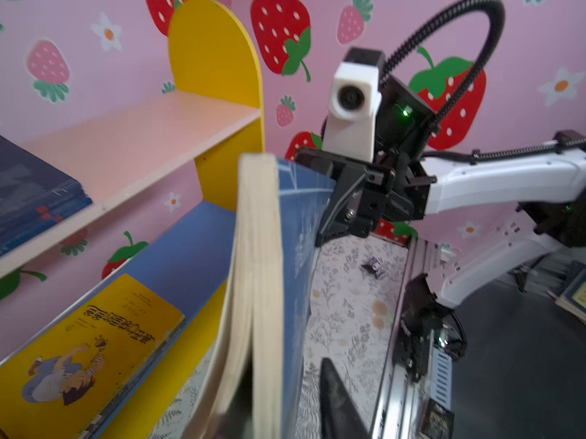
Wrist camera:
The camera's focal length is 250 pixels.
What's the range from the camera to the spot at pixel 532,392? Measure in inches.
19.1 in
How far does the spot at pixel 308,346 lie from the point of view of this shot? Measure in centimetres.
54.3 cm
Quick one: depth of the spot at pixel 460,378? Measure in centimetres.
50.0 cm
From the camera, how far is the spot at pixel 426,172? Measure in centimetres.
31.3 cm
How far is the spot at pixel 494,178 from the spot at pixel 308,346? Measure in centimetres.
45.0 cm
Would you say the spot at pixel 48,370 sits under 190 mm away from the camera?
No
